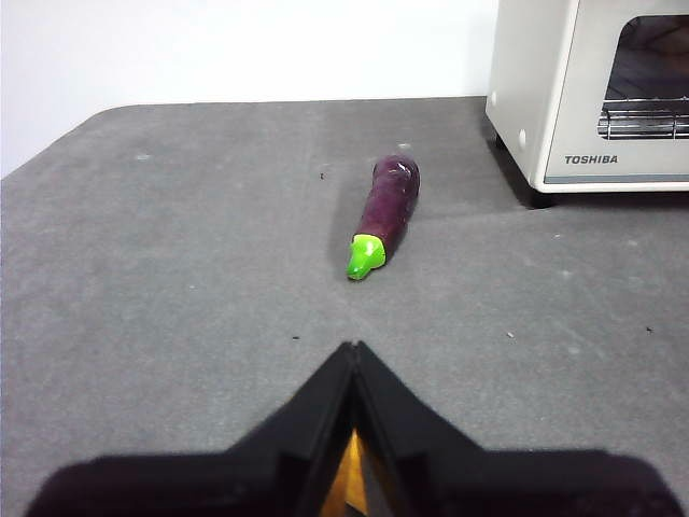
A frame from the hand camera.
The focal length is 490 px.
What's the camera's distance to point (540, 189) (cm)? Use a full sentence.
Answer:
Looking through the camera, point (540, 189) is about 40.8 centimetres away.
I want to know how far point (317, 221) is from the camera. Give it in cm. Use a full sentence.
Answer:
In camera coordinates, point (317, 221) has a depth of 43.5 centimetres.
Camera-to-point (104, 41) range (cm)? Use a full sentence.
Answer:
Measured from the camera, point (104, 41) is 70.6 centimetres away.
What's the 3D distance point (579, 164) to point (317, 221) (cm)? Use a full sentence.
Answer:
Taking depth into account, point (579, 164) and point (317, 221) are 22.2 centimetres apart.
